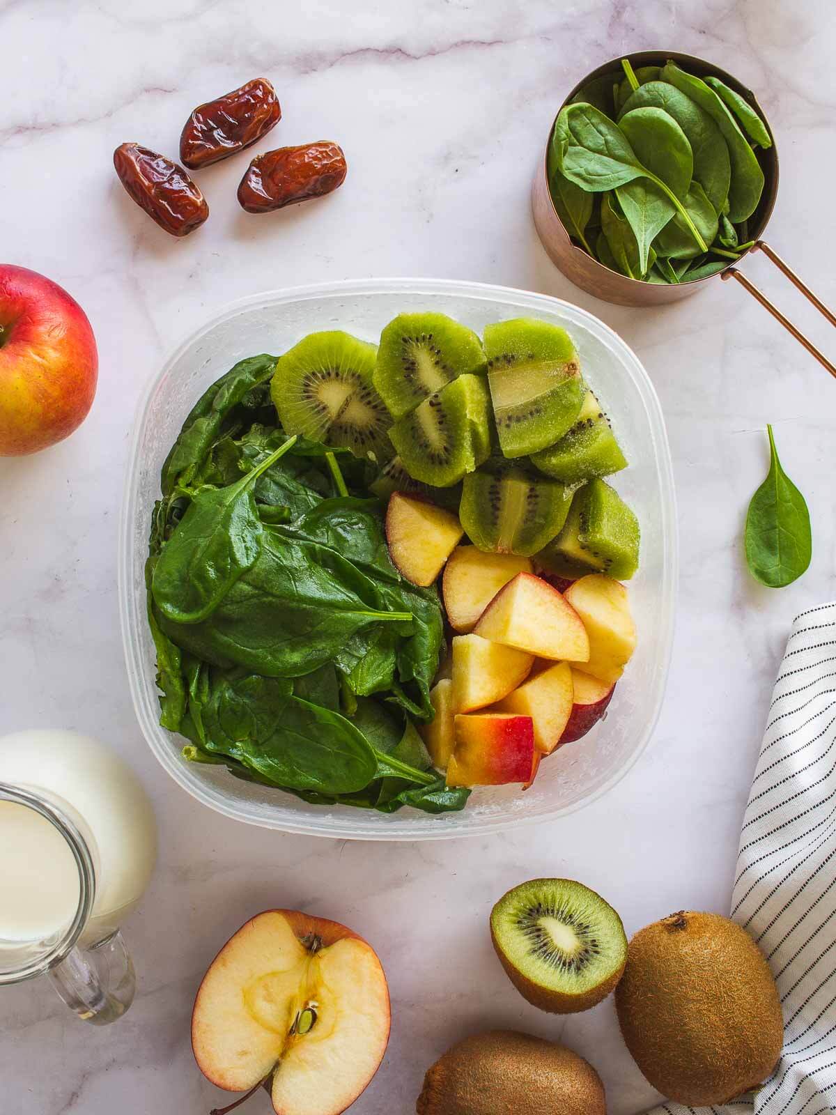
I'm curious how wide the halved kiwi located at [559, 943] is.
5.2 cm
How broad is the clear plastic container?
22.1 cm
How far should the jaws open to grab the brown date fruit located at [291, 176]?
2.1 cm
